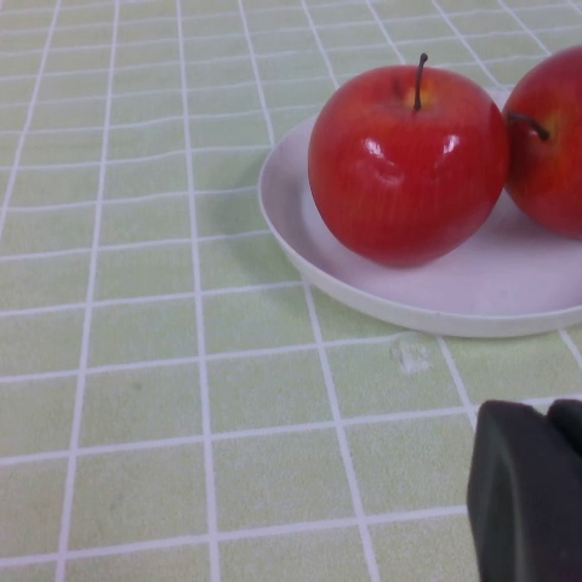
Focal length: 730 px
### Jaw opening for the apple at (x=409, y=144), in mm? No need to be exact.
80

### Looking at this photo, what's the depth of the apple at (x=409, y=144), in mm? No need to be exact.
276

